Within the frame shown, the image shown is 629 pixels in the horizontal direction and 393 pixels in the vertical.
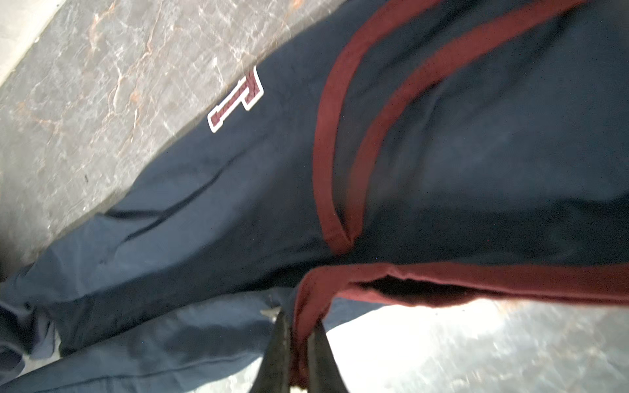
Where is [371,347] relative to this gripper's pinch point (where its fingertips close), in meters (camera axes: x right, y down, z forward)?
(0.061, 0.072, 0.096)

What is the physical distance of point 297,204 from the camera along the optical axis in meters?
0.183

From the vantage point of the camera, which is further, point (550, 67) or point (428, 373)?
point (428, 373)

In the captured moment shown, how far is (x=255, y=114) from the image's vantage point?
7.13 inches

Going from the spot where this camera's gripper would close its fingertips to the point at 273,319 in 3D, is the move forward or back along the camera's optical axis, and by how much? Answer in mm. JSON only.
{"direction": "forward", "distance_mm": 87}

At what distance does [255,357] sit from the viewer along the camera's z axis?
19.5 centimetres

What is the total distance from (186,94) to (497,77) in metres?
0.247

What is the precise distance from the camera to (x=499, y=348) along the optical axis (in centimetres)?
16.2

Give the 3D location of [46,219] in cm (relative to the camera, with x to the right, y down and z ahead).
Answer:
(-35.8, 3.1, 30.7)

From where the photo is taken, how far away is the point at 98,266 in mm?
268

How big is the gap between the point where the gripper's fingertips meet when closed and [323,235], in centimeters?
8.5

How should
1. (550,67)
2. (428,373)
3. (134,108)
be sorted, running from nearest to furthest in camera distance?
(550,67)
(428,373)
(134,108)

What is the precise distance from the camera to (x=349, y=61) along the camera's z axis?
158 millimetres

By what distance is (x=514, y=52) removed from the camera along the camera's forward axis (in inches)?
5.05

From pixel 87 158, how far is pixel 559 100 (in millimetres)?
431

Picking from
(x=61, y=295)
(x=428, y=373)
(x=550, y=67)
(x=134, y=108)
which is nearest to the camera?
(x=550, y=67)

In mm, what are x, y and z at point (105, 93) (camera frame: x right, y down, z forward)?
(-222, -109, 248)

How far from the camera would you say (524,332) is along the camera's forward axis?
156 millimetres

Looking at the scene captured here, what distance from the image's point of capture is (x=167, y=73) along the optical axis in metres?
0.220

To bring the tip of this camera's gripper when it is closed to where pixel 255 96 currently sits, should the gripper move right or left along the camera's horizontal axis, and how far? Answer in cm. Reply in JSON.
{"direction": "left", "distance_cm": 3.7}

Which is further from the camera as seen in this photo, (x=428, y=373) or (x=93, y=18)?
(x=93, y=18)

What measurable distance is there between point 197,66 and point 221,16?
4.7cm

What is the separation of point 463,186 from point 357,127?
80mm

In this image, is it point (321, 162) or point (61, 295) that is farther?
point (61, 295)

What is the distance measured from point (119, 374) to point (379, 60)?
1.262 ft

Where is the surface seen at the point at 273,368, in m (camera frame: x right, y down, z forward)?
(-0.008, 0.046, 0.063)

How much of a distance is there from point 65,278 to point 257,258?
29.7 centimetres
